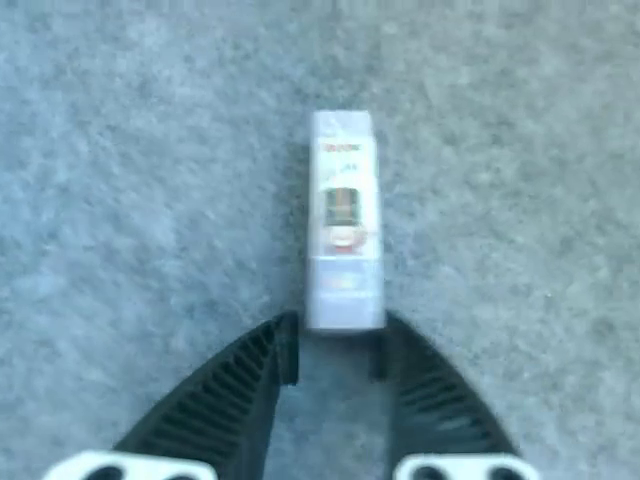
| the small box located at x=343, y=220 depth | 0.124 m |
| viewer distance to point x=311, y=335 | 0.135 m |
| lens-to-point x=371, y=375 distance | 0.133 m |
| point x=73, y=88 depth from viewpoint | 0.145 m |
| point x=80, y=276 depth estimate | 0.131 m |
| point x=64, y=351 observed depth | 0.126 m |
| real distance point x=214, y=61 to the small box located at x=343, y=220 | 0.073 m |
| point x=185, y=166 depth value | 0.141 m |
